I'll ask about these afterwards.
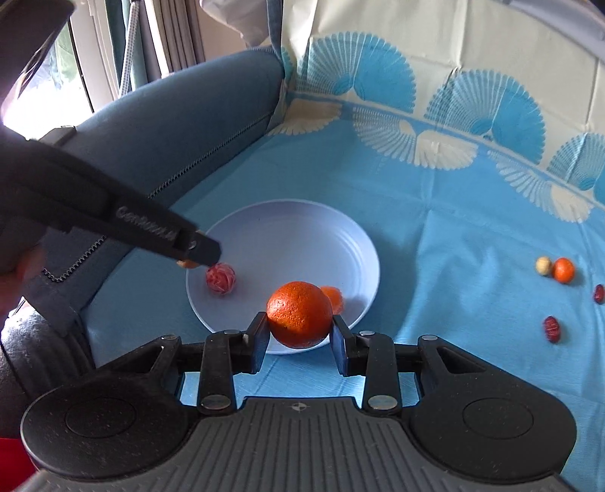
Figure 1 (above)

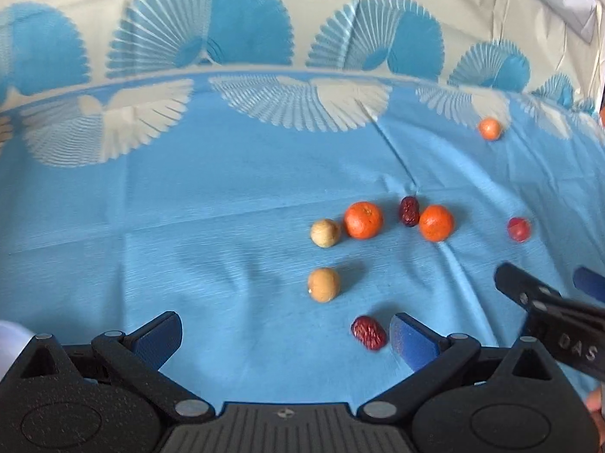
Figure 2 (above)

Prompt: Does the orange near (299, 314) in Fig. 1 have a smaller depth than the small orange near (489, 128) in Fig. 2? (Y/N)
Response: Y.

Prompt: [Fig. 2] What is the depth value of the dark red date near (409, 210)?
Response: 30.8 cm.

